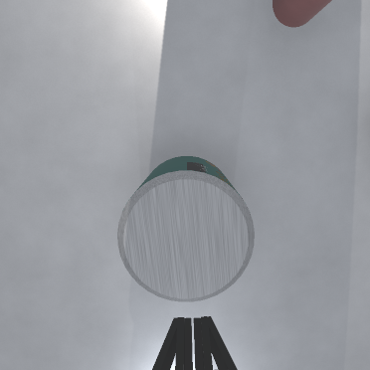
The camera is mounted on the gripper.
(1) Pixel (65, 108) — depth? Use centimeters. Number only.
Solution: 28.9
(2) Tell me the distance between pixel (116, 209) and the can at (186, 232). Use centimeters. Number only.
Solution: 12.5
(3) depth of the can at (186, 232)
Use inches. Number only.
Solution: 7.5
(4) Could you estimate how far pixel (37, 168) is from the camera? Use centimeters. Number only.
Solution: 29.7
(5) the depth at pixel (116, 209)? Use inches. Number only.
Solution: 11.9
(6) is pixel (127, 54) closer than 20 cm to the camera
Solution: nope
